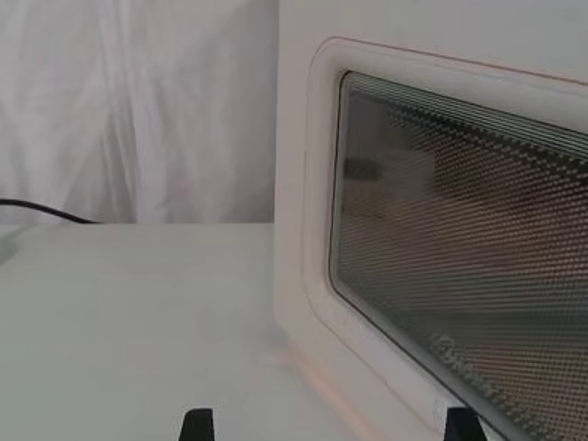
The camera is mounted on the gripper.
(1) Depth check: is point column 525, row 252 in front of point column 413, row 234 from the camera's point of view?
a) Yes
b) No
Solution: a
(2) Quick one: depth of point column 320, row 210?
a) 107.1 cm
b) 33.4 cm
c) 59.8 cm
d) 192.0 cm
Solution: b
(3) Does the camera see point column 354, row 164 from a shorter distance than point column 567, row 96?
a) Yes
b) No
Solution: b
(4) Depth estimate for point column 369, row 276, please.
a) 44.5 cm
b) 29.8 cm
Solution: b
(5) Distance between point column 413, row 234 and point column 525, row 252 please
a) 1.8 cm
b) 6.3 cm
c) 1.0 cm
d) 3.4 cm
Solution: b
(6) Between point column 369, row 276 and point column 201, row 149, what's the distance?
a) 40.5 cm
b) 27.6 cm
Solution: a
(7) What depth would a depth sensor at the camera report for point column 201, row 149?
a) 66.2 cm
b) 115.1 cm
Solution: a
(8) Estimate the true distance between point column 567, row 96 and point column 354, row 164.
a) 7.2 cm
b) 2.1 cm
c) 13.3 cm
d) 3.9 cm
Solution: c
